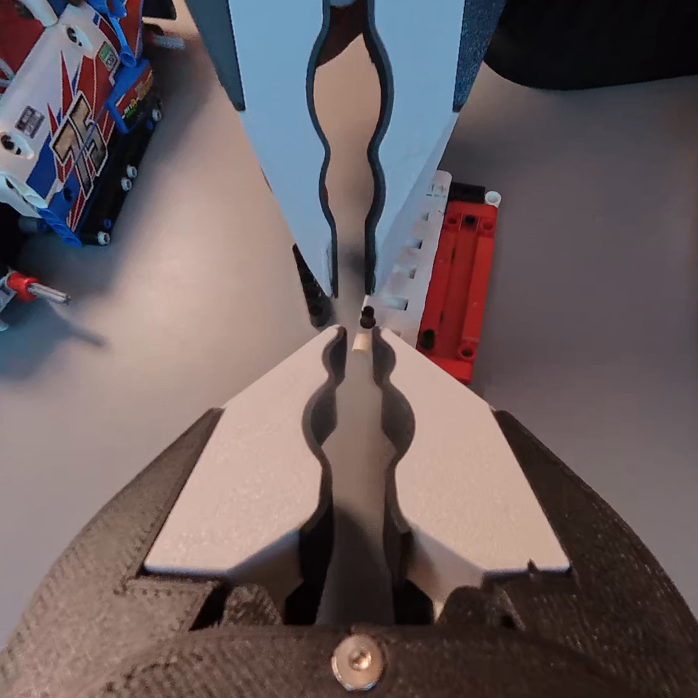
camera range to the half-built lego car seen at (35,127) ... 17.2cm
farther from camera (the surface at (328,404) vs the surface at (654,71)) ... the surface at (654,71)
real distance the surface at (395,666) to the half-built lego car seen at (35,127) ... 21.4cm
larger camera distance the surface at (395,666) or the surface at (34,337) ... the surface at (34,337)
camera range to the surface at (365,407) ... 16.6cm
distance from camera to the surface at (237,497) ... 7.4cm
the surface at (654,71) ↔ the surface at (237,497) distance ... 31.8cm
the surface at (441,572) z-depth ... 6.6cm
